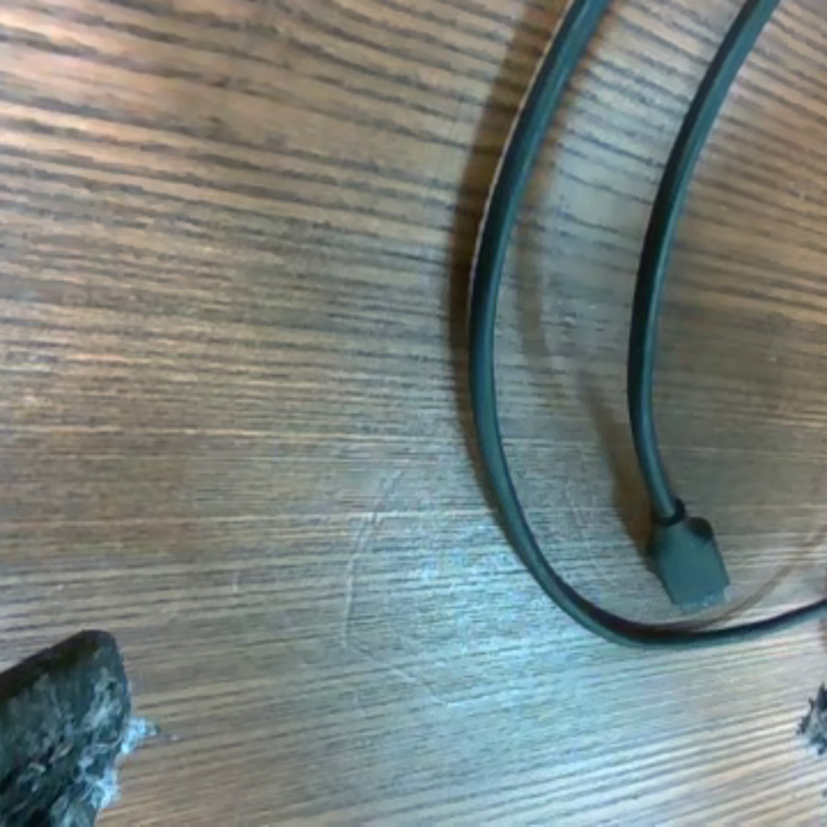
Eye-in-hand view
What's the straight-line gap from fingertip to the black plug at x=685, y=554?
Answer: 0.076 meters.
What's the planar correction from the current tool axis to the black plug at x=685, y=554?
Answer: Right: 0.042 meters / down: 0.024 meters.
